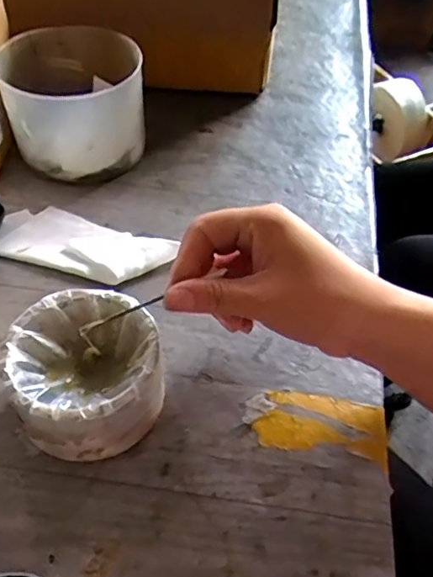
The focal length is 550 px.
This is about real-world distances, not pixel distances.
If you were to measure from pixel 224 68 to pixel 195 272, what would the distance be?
30.4 centimetres

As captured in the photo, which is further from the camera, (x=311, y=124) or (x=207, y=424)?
(x=311, y=124)

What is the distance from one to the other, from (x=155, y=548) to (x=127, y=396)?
79mm

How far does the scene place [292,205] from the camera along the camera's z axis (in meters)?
0.460

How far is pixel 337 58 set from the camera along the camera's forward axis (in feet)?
2.043

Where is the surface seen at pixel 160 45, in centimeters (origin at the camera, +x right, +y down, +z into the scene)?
(-5.2, -22.3, 52.3)

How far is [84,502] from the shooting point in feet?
0.955

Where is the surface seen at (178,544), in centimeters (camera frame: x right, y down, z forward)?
(-1.9, 13.2, 27.8)

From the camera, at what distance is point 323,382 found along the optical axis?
34.7cm

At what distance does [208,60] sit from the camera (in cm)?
53.2

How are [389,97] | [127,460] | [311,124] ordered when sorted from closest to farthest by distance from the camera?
[127,460]
[311,124]
[389,97]

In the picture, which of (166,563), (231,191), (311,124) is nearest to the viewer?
(166,563)

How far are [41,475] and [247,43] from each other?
1.360ft

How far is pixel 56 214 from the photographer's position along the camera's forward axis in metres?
0.439

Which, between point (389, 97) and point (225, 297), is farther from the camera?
point (389, 97)

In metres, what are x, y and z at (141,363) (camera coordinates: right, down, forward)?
(-0.040, 0.041, 0.297)

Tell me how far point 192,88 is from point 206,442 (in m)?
0.367

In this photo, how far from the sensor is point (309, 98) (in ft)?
1.859

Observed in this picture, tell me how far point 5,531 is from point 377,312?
0.727 feet

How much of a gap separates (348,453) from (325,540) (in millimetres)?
52

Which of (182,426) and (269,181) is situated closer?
(182,426)

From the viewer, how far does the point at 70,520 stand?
11.23 inches

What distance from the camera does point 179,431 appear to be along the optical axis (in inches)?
12.65
